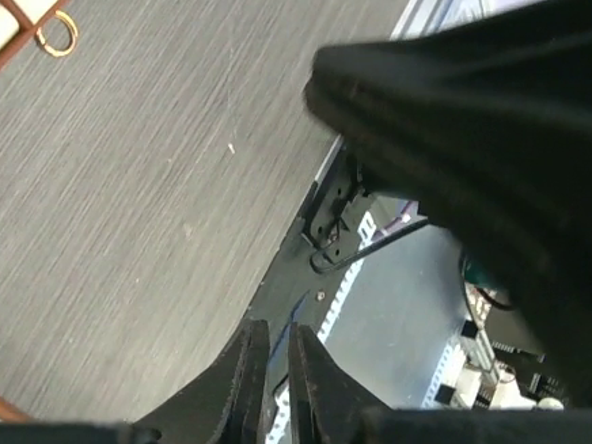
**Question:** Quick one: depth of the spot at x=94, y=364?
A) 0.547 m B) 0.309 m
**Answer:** B

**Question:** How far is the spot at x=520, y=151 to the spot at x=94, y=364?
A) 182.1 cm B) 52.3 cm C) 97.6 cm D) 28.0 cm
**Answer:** D

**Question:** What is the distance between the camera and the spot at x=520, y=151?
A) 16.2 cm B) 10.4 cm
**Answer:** B

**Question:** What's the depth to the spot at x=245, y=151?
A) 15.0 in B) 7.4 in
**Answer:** A

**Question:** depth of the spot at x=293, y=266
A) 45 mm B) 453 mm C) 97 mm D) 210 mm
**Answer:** B

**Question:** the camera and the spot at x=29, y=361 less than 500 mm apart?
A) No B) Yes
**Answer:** B

